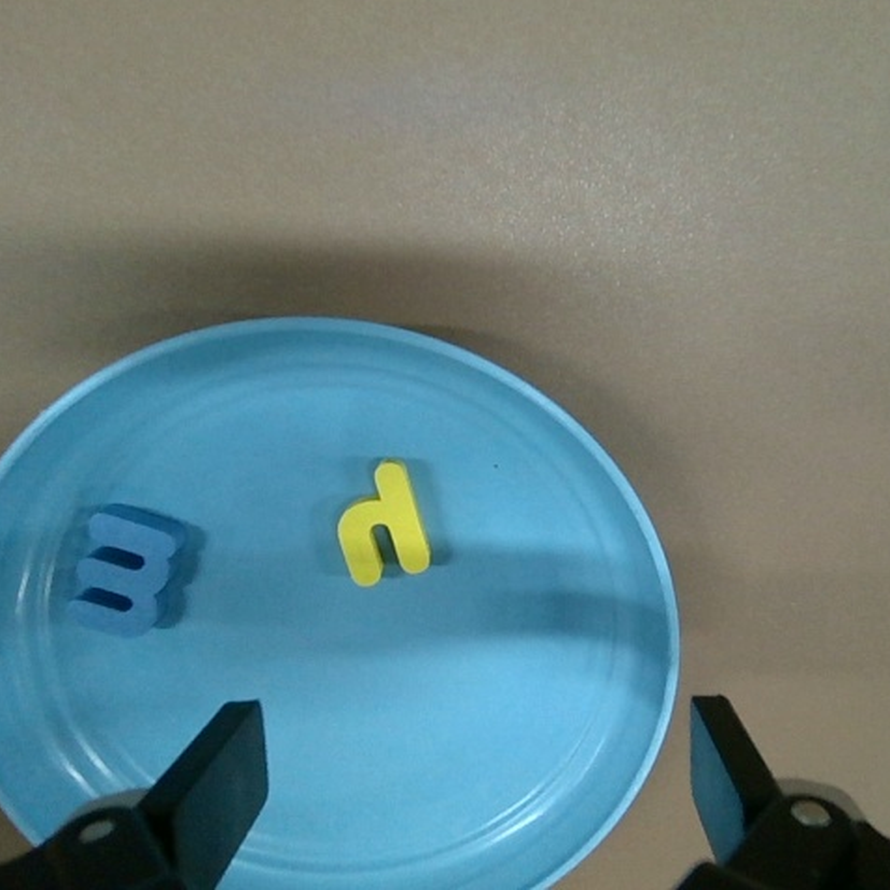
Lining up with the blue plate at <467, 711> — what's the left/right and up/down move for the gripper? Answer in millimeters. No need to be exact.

left 7 mm, down 32 mm

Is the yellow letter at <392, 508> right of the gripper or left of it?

left

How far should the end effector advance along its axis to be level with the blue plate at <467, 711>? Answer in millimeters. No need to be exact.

61 mm

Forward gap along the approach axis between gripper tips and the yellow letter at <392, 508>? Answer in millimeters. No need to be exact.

44 mm

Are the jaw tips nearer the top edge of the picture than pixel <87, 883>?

yes

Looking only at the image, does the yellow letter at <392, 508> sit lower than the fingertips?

no

